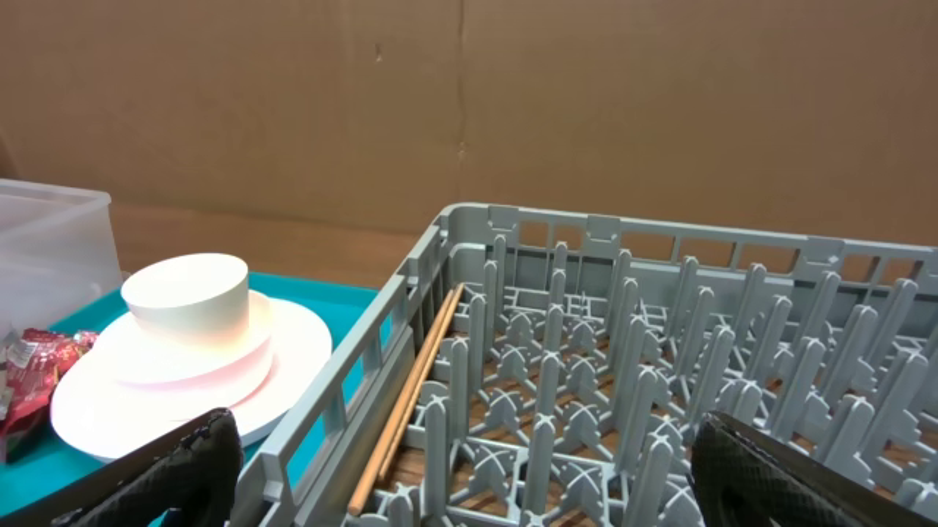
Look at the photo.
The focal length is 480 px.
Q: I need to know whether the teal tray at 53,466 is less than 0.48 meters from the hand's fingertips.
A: yes
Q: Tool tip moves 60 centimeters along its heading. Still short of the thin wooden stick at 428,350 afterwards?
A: no
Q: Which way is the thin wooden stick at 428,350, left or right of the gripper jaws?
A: left
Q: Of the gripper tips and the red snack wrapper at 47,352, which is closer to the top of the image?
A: the red snack wrapper at 47,352
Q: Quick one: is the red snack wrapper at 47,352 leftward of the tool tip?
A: yes
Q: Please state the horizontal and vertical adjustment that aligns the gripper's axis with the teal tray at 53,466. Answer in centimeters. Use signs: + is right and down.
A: -25.9, 16.9
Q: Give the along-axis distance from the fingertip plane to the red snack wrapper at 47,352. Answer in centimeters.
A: 22.7
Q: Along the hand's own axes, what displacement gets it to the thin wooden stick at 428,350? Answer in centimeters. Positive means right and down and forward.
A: -2.9, 13.8, 22.6
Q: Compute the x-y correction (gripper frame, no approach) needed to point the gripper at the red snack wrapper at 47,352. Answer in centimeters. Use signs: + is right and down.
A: -32.3, 14.3
